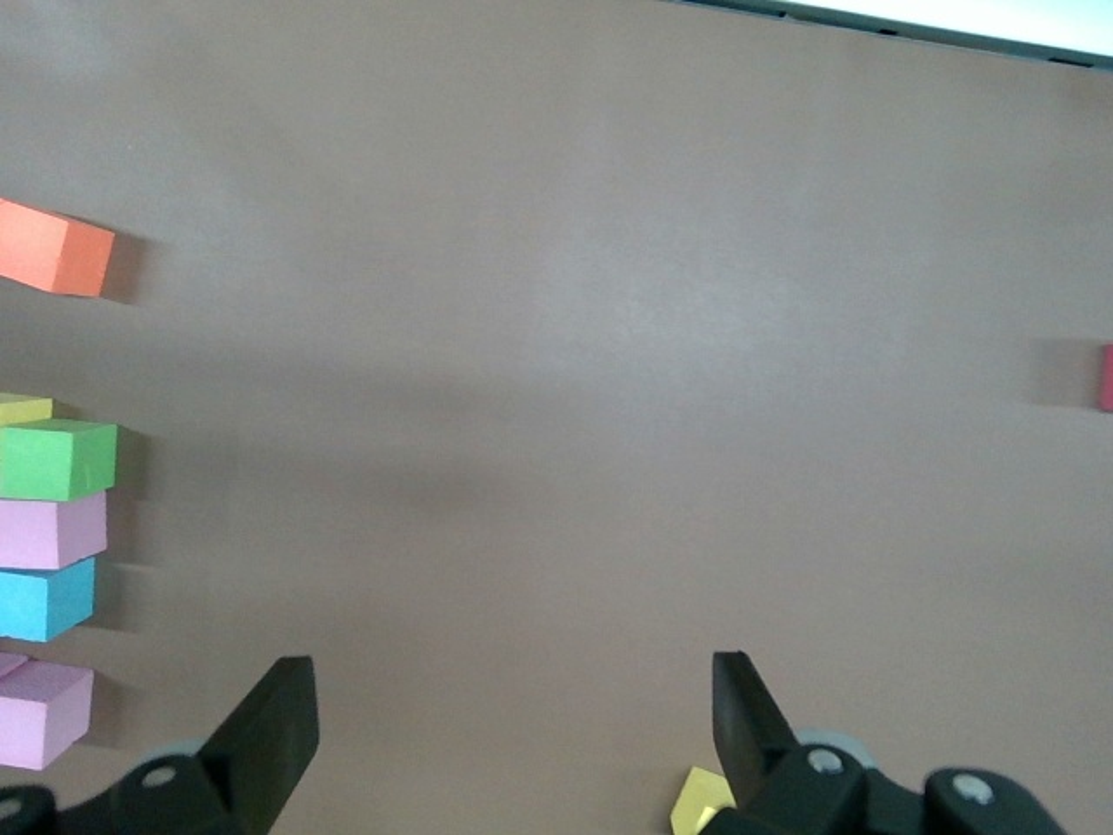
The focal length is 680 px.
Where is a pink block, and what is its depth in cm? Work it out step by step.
Pixel: (44, 534)
Edges: (53, 503), (53, 569)
Apparent size = 569 - 503 = 66 px
Real size ≈ 5.6 cm
Depth = focal length * real size / apparent size = 680 * 5.6 / 66 = 57.7 cm
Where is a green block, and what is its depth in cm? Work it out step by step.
Pixel: (53, 460)
Edges: (59, 420), (59, 500)
Apparent size = 500 - 420 = 80 px
Real size ≈ 7.0 cm
Depth = focal length * real size / apparent size = 680 * 7.0 / 80 = 59.5 cm
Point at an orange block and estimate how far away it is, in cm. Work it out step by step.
Pixel: (56, 253)
Edges: (38, 287), (58, 216)
Apparent size = sqrt((58 - 38)^2 + (287 - 216)^2) = 74 px
Real size ≈ 5.9 cm
Depth = focal length * real size / apparent size = 680 * 5.9 / 74 = 54.2 cm
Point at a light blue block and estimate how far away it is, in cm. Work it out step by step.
Pixel: (44, 604)
Edges: (47, 571), (47, 641)
Apparent size = 641 - 571 = 70 px
Real size ≈ 6.1 cm
Depth = focal length * real size / apparent size = 680 * 6.1 / 70 = 59.3 cm
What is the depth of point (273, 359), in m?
0.601
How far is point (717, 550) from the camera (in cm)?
62.3
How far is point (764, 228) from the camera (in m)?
0.589
